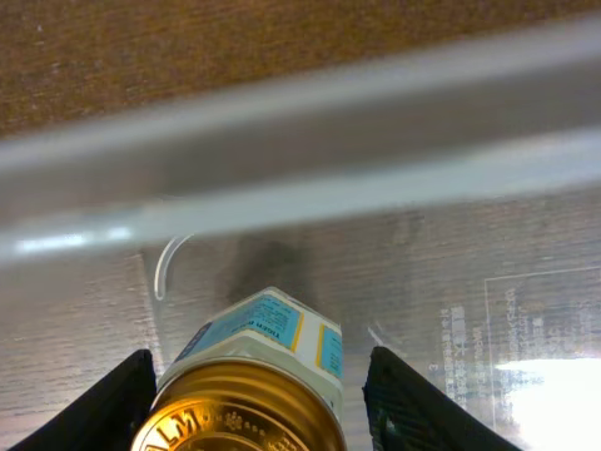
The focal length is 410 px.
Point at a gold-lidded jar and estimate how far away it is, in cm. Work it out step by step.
Location: (234, 405)
Edges: (154, 404), (326, 404)
Size in pixels = 326 - 154 = 172 px
Physical size ≈ 3.1 cm
Depth = focal length * physical size / size in pixels = 410 * 3.1 / 172 = 7.4 cm
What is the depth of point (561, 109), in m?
0.10
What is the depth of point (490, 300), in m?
0.12
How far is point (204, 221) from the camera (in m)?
0.12
